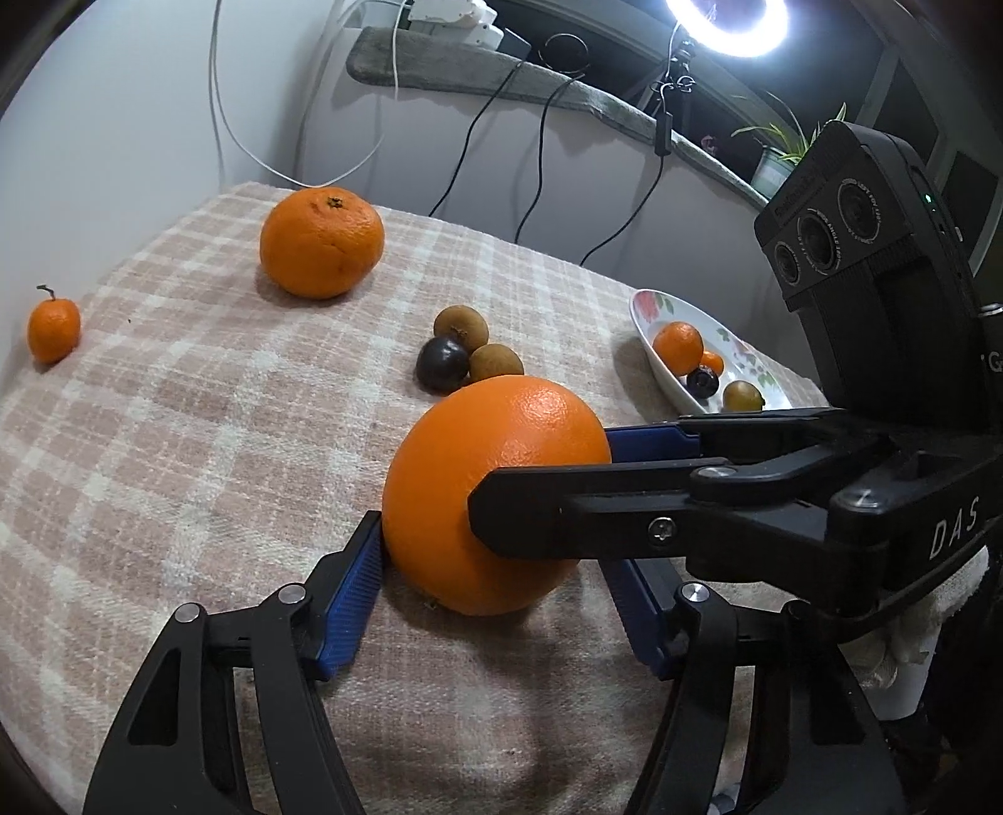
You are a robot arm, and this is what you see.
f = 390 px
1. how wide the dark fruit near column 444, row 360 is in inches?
1 inch.
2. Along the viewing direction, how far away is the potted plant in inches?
17 inches.
